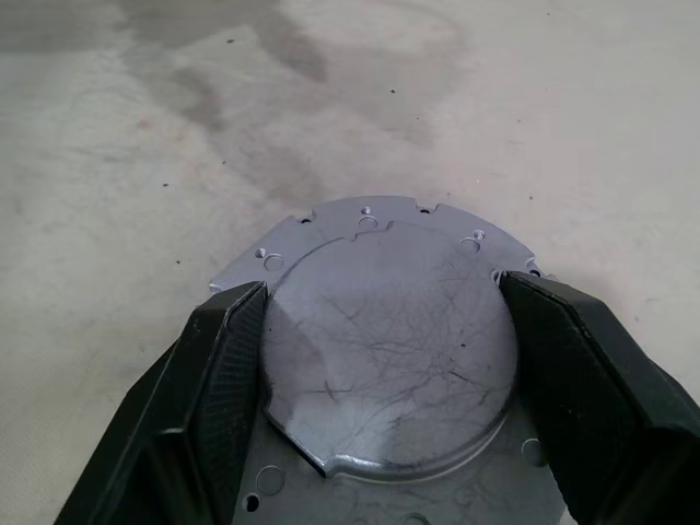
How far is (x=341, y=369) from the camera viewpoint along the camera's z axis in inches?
3.50

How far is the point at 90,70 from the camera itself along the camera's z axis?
0.727ft

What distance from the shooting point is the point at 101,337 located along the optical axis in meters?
0.140

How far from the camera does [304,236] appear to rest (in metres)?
0.114

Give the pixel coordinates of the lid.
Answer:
(389, 350)

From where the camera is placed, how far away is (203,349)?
0.231ft

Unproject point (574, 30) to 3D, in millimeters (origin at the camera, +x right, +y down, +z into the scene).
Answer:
(121, -123, 226)

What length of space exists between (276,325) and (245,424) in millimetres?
22

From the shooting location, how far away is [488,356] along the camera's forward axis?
9.0 centimetres

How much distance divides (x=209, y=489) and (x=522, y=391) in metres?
0.063

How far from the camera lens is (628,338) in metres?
0.068

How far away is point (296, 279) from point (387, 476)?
47 millimetres

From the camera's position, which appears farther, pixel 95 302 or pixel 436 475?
pixel 95 302

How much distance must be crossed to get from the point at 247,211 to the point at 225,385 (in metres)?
0.104

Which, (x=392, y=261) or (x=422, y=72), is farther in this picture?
(x=422, y=72)

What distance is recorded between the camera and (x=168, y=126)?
195 mm

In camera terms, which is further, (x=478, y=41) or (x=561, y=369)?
(x=478, y=41)

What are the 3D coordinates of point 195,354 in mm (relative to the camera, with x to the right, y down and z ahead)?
(-24, 15, 69)
